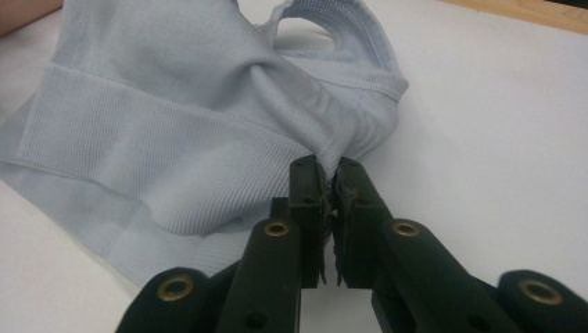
> Range to the knit at (326, 149)?
Approximately 11.0cm.
> How far from the camera would you say point (156, 244) is?
Approximately 15.0cm.
> how far away is point (31, 67) from the camera in this shot
Approximately 27.4cm.
> Could you estimate how far point (329, 74) is from the camera?
Approximately 20.1cm.
> What's the 3D distance the knit at (326, 149) to point (585, 117)?
Approximately 22.9cm.
> So how far away from us is point (585, 117) in this picture?
Approximately 21.7cm.
